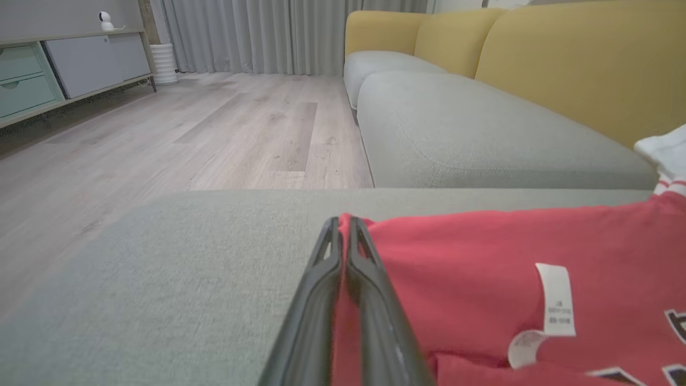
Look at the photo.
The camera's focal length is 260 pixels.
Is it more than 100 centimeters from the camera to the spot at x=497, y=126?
no
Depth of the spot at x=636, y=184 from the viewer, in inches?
about 20.1 inches
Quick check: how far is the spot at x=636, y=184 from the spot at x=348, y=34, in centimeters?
about 242.1 centimeters
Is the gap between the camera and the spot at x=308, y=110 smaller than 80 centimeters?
no
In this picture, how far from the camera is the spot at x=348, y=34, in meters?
about 2.334 meters
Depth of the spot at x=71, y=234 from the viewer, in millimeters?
about 761 millimeters
